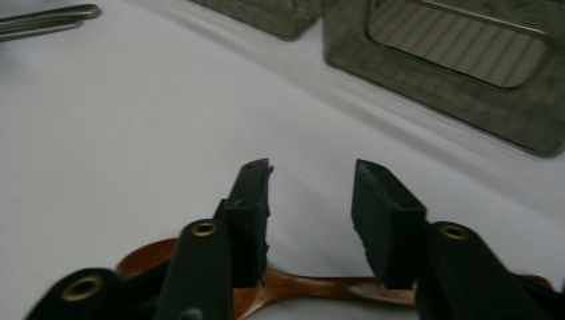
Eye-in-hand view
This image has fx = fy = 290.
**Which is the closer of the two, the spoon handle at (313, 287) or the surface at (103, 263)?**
The spoon handle at (313, 287)

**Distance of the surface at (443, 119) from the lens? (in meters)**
~0.169 meters

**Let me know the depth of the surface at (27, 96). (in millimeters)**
~232 millimeters

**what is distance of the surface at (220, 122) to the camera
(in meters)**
~0.190 meters

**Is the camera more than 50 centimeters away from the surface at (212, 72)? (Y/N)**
N

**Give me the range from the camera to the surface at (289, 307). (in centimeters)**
~12.6 centimeters

